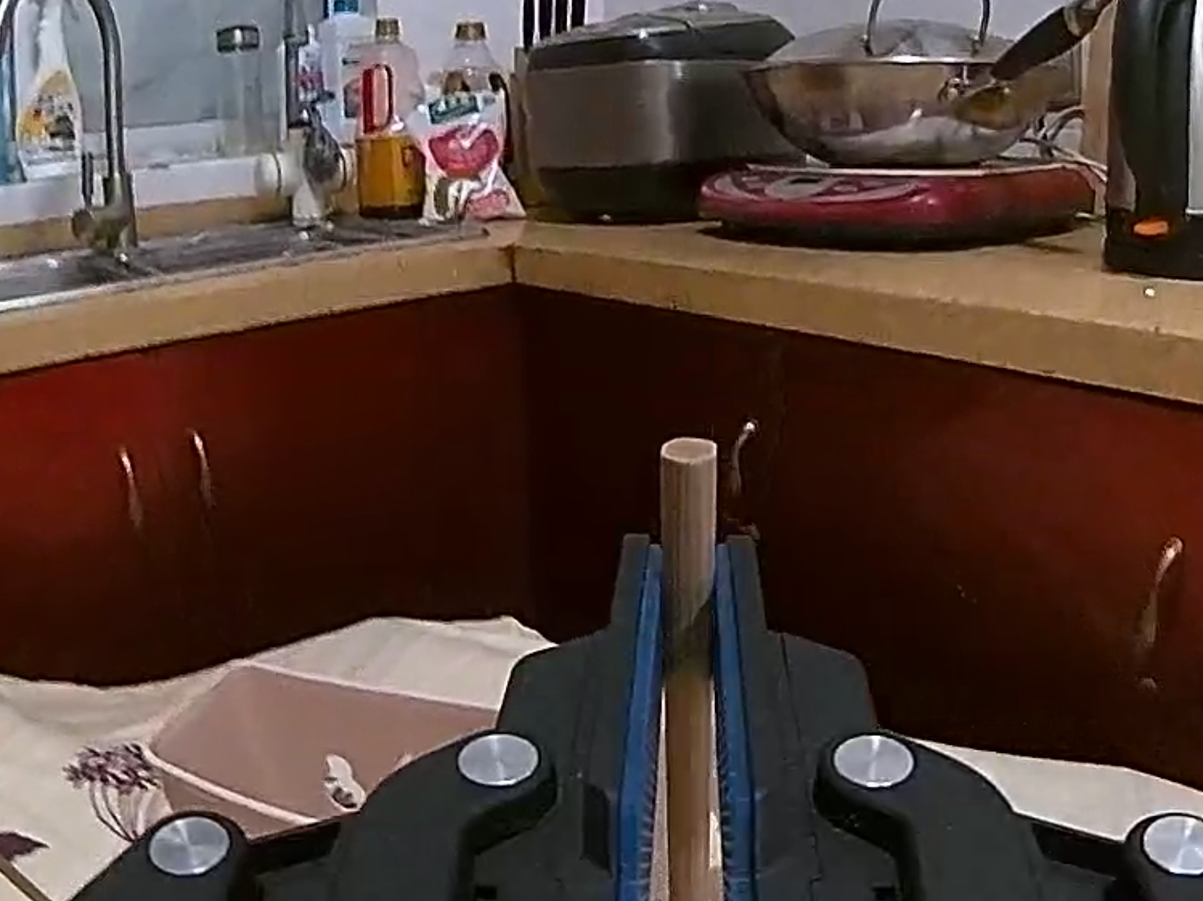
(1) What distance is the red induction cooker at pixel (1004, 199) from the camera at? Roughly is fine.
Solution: about 85 cm
